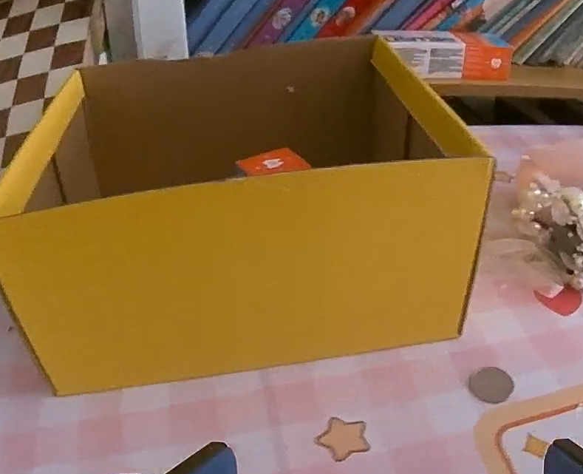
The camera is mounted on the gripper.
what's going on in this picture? an open yellow box with a small orange item inside sits on a pink checked cloth, with a row of books on a shelf behind it.
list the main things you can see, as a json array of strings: ["open yellow box", "small orange item inside the box", "row of books", "orange and white carton", "pink checked cloth", "round grey disc", "beaded decoration", "brown and cream checkered surface"]
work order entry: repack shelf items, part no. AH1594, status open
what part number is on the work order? the part number is AH1594.
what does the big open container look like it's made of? painted or coated cardboard
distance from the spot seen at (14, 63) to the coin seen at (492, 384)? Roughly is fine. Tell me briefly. Approximately 46 centimeters.
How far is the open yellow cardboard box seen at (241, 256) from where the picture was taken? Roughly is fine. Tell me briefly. 25 centimeters.
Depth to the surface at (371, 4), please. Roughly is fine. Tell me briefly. Roughly 55 centimeters.
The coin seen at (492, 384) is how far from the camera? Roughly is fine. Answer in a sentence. The camera is 28 centimeters from the coin seen at (492, 384).
